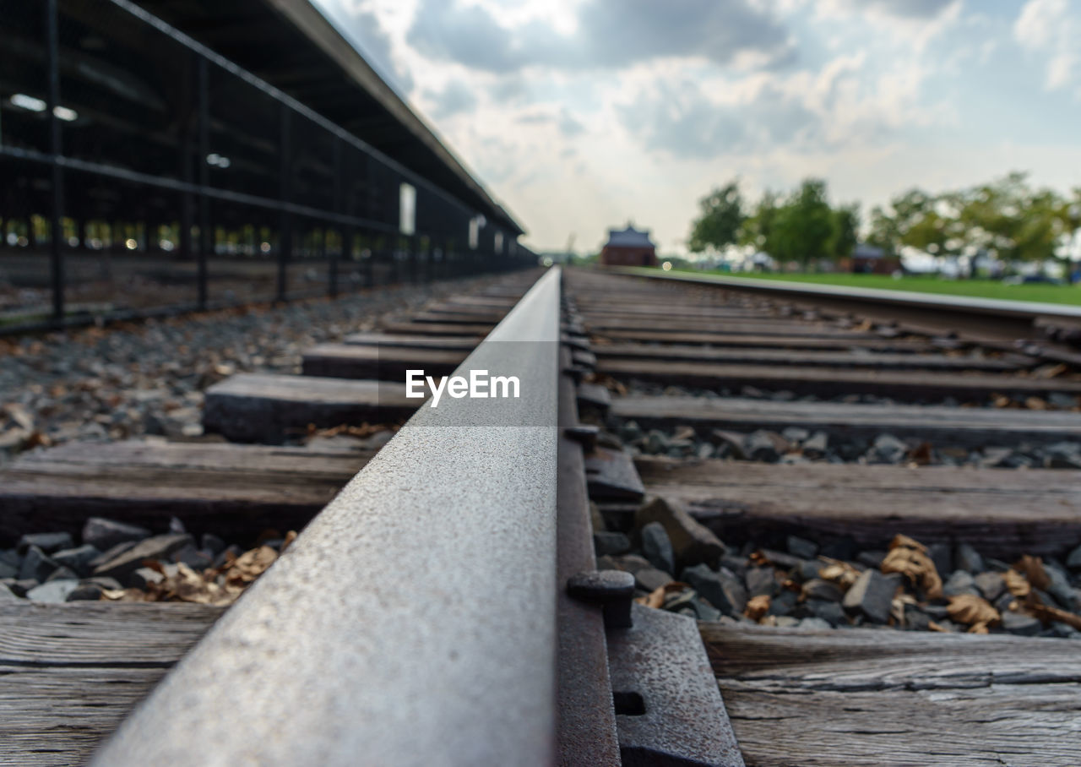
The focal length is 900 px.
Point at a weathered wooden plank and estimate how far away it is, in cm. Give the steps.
Location: (807, 357)
Edges: (597, 350), (1034, 361)
Span in pixels = √((1034 - 597)² + (361 - 350)²) = 437 px
True span ≈ 121.7 cm
Depth = focal length · true span / span in pixels = 900 · 121.7 / 437 = 250.6 cm
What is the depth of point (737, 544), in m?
1.166
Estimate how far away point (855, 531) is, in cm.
114.6
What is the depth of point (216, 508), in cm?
116.3
